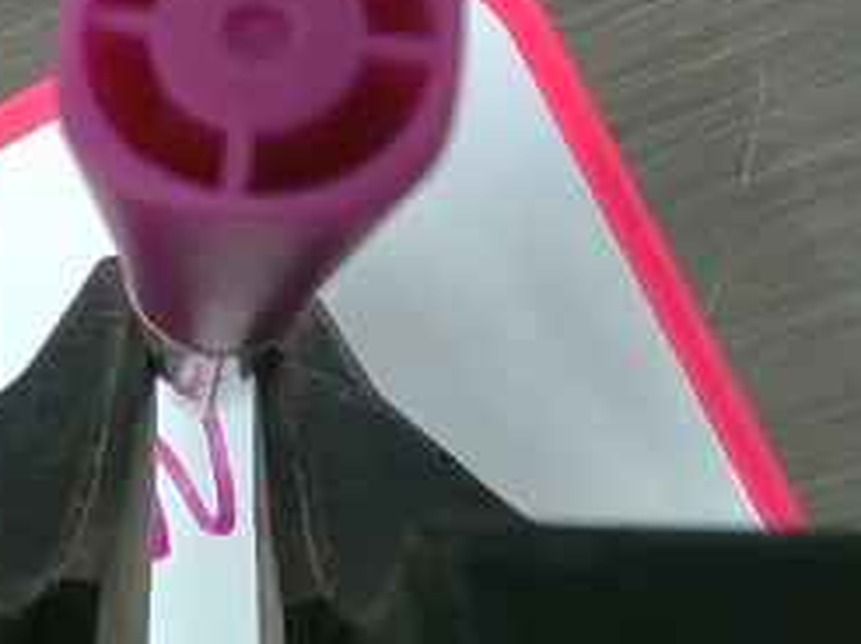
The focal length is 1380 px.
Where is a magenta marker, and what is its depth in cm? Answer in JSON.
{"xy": [264, 12], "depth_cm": 5.6}
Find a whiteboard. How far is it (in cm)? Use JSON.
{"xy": [519, 309], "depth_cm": 18.8}
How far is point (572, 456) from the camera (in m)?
0.190
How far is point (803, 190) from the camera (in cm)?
32.0
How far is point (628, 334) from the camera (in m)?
0.186
